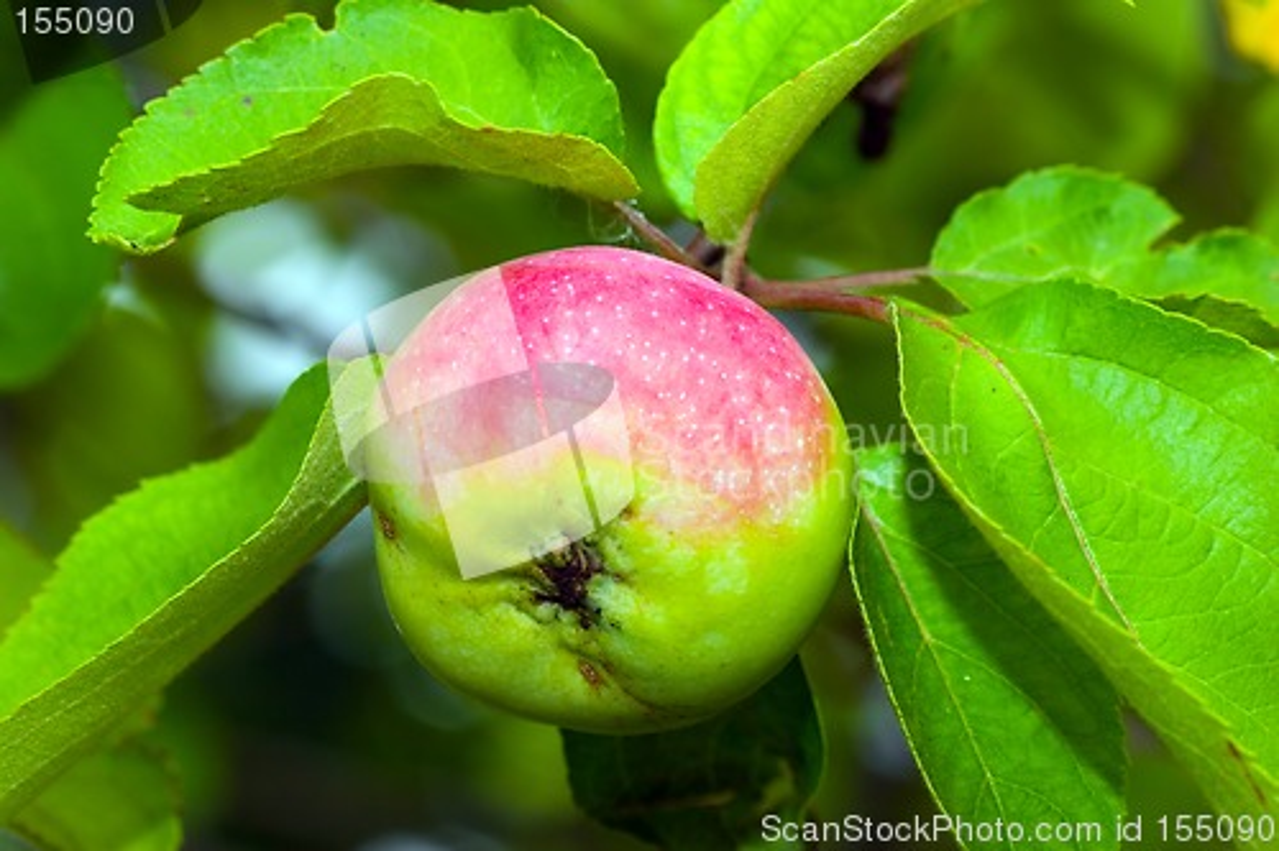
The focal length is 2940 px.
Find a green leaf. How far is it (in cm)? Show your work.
Position in the image: (980, 665)
Opposite edges: (858, 456), (1088, 844)
Size in the image = √((1088 − 858)² + (844 − 456)²) = 451 px
Real size ≈ 6.1 cm
Depth = focal length × real size / size in the image = 2940 × 6.1 / 451 = 39.8 cm
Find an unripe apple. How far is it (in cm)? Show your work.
Position in the image: (604, 489)
Opposite edges: (446, 300), (768, 678)
Size in the image = √((768 − 446)² + (678 − 300)²) = 497 px
Real size ≈ 6.2 cm
Depth = focal length × real size / size in the image = 2940 × 6.2 / 497 = 36.7 cm
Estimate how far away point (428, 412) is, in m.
0.37
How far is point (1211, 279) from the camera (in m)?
0.45
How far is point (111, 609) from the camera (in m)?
0.43
